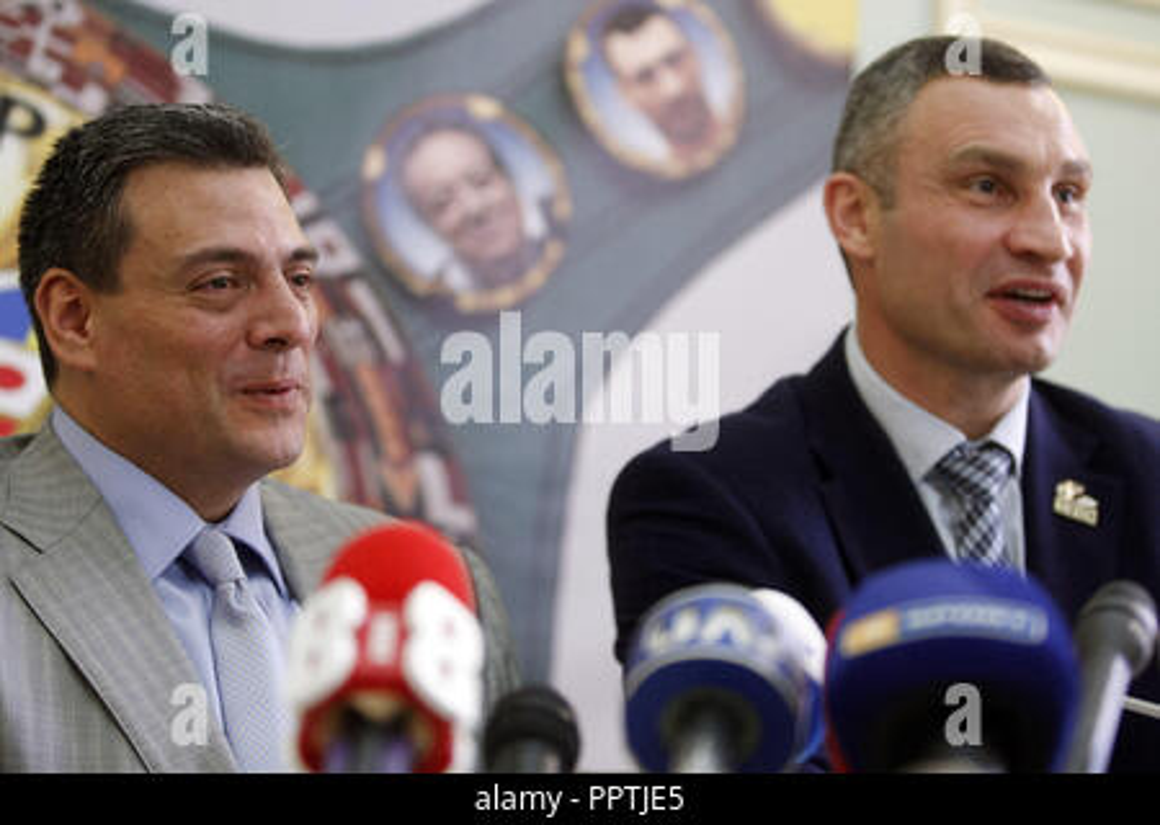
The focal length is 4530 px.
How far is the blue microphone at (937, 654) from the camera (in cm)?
180.4
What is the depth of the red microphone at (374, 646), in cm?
178.8
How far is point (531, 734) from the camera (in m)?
1.861
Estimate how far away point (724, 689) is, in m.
1.842
